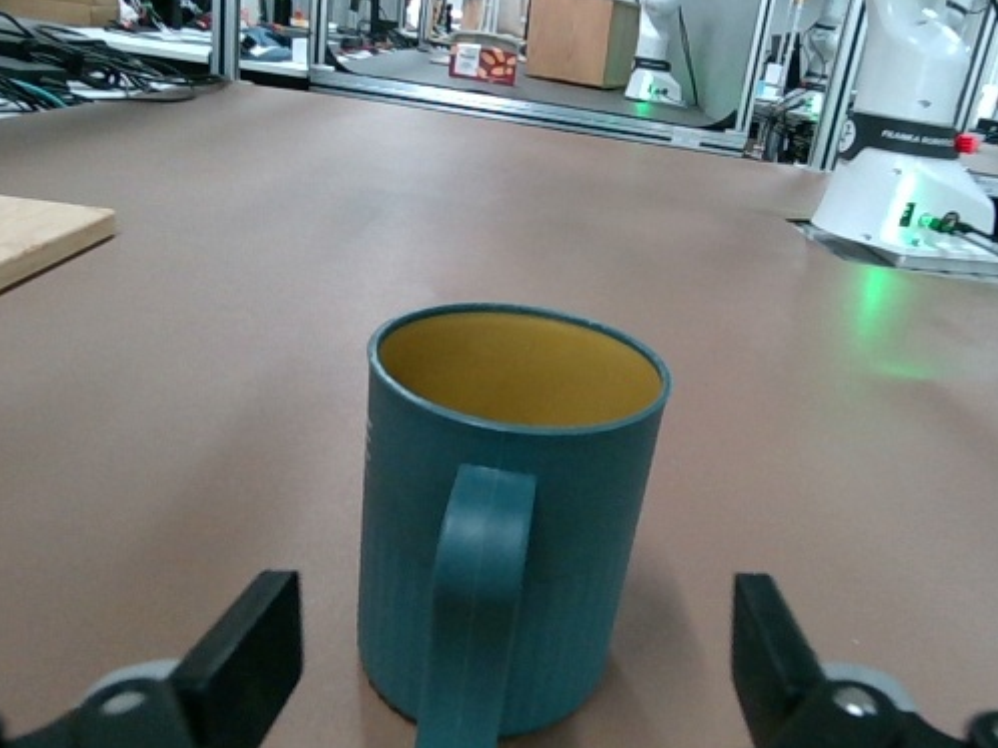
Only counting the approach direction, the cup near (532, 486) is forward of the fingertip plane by 0.7 centimetres.
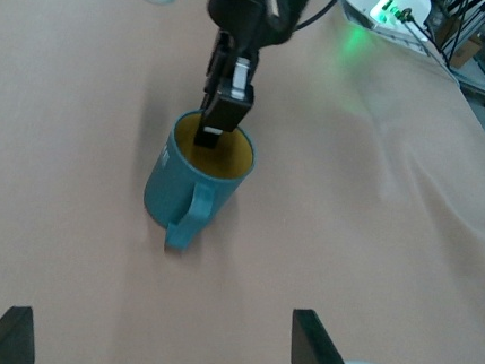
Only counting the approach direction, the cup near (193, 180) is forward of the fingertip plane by 19.5 centimetres.
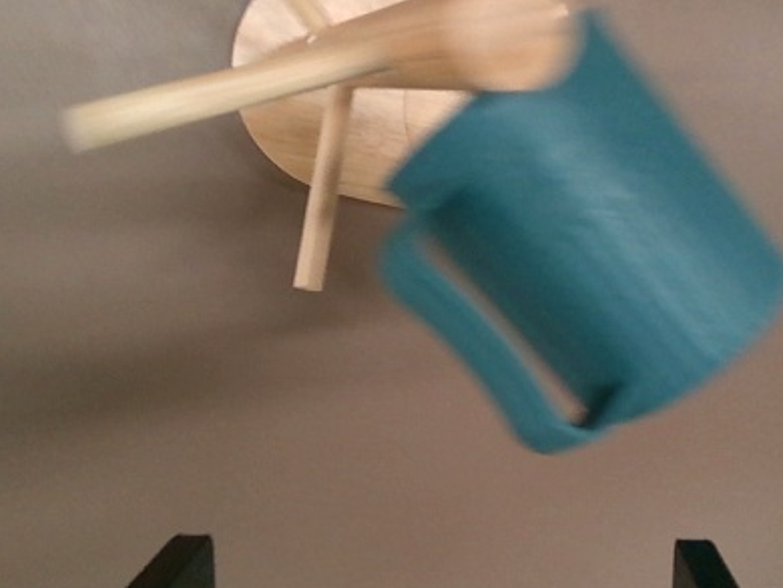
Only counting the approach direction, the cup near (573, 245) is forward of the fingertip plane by 3.4 centimetres.
